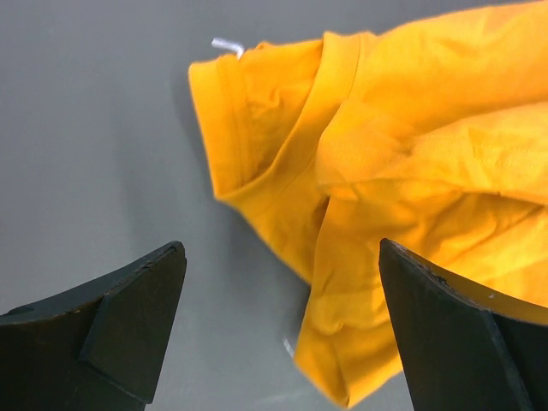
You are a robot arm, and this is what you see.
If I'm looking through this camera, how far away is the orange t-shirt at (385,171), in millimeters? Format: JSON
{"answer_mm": 162}
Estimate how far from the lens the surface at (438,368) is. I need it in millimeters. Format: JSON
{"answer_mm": 91}
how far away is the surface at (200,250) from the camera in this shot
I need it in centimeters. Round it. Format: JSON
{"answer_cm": 20}
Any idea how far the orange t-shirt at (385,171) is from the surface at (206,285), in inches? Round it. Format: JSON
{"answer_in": 5}
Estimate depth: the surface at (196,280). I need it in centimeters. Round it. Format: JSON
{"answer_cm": 20}
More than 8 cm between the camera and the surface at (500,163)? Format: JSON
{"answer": true}
